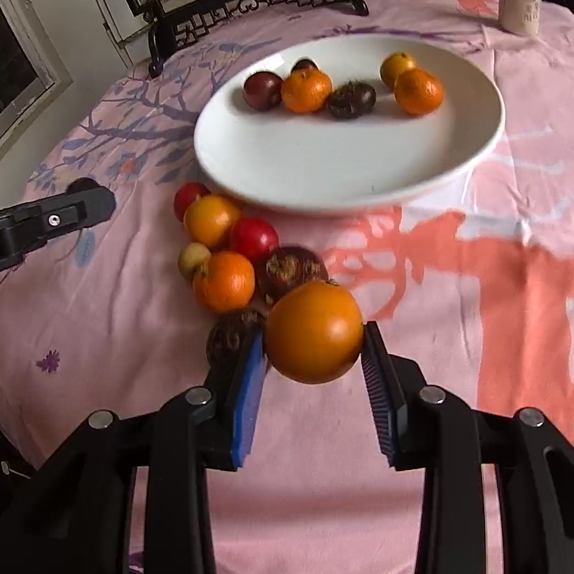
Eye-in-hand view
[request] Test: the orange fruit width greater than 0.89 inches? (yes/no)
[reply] yes
